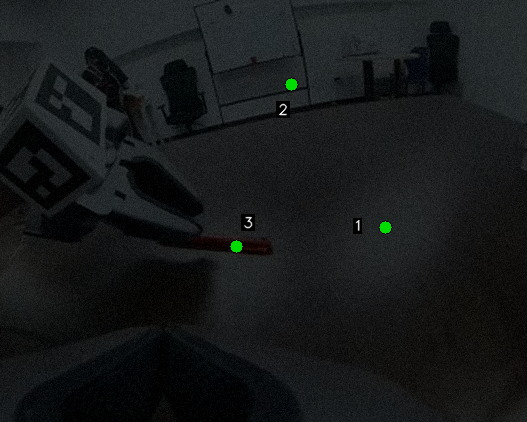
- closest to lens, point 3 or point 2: Point 3.
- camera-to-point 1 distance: 0.3 metres.
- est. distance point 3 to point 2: 3.5 metres.
